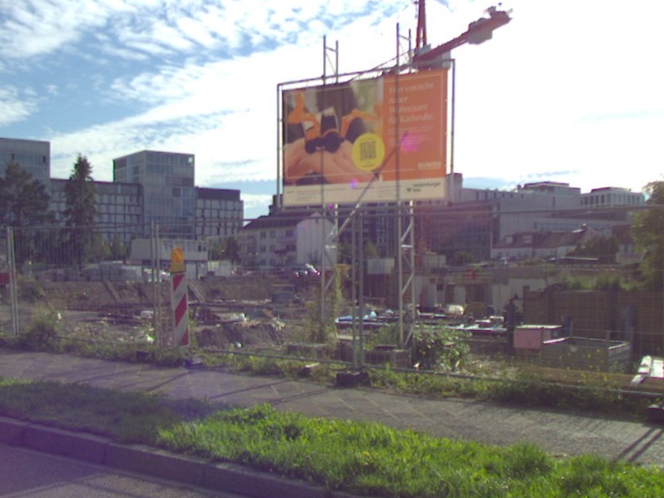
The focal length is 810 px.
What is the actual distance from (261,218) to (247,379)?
2064 millimetres

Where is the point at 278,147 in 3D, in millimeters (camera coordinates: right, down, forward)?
(-914, -1668, 13724)

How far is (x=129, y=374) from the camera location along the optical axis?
33.7 feet

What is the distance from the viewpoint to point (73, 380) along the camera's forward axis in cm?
977

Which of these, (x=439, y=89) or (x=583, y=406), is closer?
(x=583, y=406)

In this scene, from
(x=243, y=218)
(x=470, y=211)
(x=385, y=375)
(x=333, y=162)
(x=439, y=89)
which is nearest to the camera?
(x=470, y=211)

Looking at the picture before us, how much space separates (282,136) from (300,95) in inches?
28.5

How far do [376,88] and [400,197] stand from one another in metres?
1.71

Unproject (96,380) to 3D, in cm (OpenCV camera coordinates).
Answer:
(-290, 157, 976)

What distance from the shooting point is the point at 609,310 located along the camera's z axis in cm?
4233

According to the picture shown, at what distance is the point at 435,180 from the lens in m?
12.3

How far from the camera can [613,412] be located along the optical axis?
8306 millimetres

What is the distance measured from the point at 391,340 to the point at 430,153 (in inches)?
111

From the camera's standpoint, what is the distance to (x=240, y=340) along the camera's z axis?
10895mm

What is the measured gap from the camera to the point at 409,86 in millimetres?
12570

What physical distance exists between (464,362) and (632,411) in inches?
234

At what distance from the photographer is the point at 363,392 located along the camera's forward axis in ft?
30.2

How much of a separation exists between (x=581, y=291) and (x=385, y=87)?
3375cm

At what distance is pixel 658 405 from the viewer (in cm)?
821

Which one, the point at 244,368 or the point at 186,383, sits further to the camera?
the point at 244,368

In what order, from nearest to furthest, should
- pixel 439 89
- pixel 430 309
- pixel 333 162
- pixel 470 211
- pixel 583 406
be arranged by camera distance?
pixel 583 406 < pixel 470 211 < pixel 439 89 < pixel 333 162 < pixel 430 309

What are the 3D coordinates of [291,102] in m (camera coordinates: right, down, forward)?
(-0.69, -2.36, 13.55)

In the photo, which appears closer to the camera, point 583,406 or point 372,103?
point 583,406
